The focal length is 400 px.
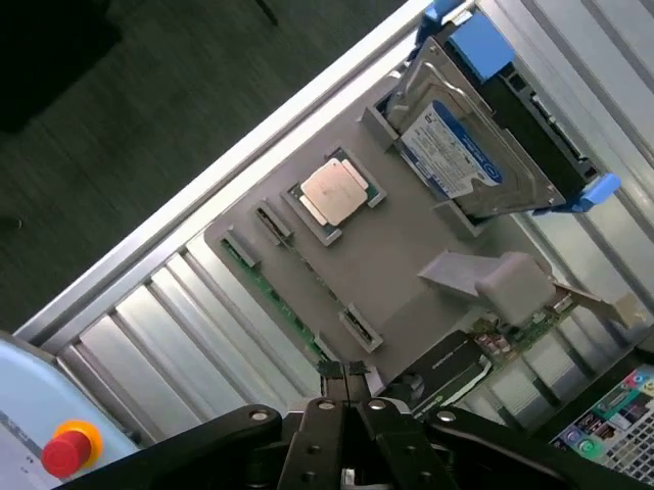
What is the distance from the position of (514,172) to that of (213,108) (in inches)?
43.76

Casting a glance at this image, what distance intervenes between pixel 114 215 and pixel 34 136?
0.325 m

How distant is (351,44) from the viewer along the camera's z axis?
117.1 centimetres

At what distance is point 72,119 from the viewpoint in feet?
3.766

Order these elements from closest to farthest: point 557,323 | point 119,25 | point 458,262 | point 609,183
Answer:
point 609,183, point 557,323, point 458,262, point 119,25

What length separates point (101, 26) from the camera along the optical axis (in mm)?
1147

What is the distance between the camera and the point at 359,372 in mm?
142

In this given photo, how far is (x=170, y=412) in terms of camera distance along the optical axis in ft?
1.114

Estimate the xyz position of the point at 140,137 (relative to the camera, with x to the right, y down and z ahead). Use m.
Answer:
(-0.536, -0.325, 1.155)

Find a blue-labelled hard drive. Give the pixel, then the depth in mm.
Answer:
(451, 154), 248 mm

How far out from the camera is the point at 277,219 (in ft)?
1.010

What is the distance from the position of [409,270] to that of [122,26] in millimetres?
1242

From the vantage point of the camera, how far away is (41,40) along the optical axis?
3.740ft

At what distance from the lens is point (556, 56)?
1.118ft

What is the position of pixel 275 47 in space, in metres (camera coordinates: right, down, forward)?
(-0.148, -0.590, 1.165)

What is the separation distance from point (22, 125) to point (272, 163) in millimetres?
1189

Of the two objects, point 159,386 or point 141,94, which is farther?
point 141,94

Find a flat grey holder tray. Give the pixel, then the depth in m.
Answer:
[410, 255], 0.334 m

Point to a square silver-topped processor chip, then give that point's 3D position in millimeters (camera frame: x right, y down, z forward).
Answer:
(334, 191), at (7, -46, 317)

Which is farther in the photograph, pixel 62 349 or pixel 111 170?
pixel 111 170
